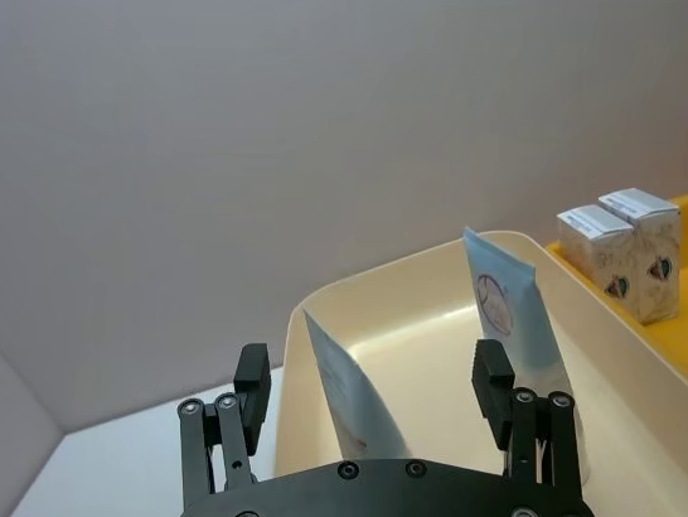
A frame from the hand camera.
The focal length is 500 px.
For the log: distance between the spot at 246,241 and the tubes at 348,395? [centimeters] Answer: roughly 30.2 cm
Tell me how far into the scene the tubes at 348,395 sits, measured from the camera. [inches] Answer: roughly 9.5 in
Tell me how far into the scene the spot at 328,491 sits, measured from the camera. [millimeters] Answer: roughly 119 mm
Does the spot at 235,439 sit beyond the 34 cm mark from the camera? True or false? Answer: false
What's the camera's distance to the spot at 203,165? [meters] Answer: roughly 0.480 m
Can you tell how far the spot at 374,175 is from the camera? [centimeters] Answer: roughly 48.9 cm
